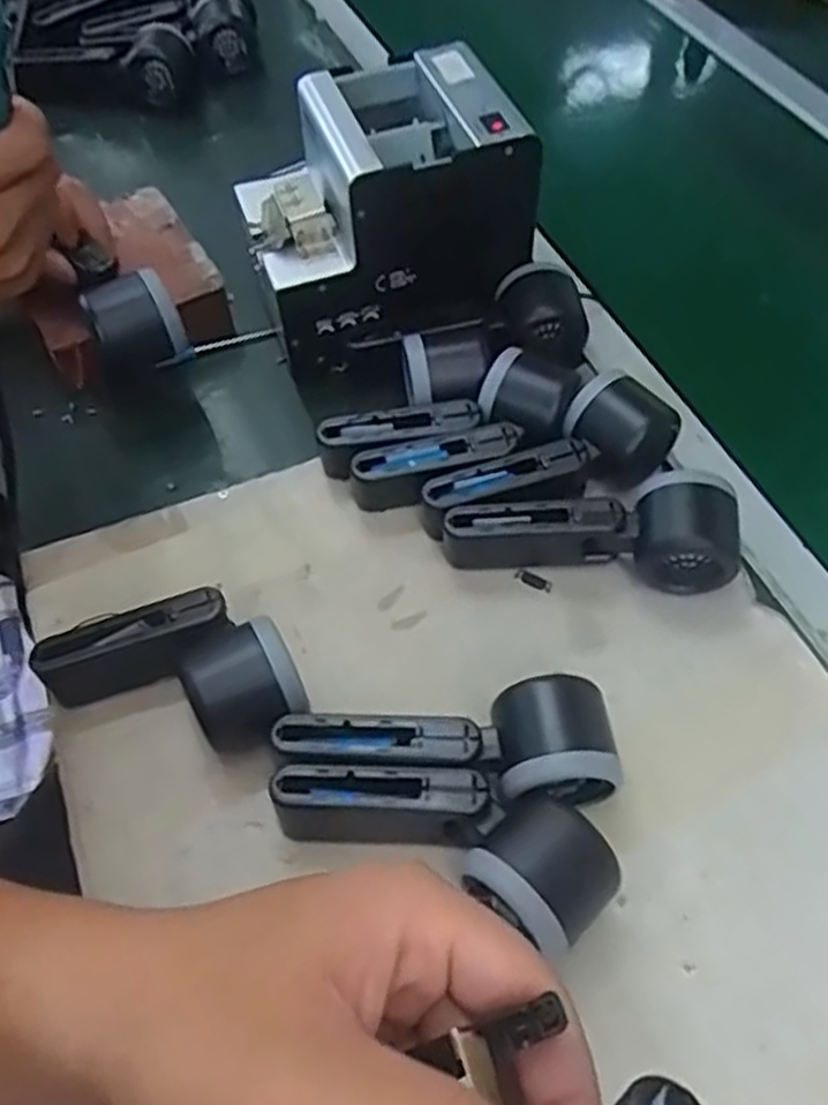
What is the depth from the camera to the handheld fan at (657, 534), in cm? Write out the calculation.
Edge pixels: (442, 536), (740, 534)
True span parallel to the image plane ~ 17.5 cm
Span in pixels = sqrt((740 - 442)**2 + (536 - 534)**2) = 298 px
Focal length ~ 850 px
Distance from the camera = focal length * true span / span in pixels = 850 * 17.5 / 298 = 49.9 cm
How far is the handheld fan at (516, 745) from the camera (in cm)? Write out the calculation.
Edge pixels: (271, 739), (614, 739)
True span parallel to the image plane ~ 17.0 cm
Span in pixels = 614 - 271 = 343 px
Distance from the camera = focal length * true span / span in pixels = 850 * 17.0 / 343 = 42.1 cm
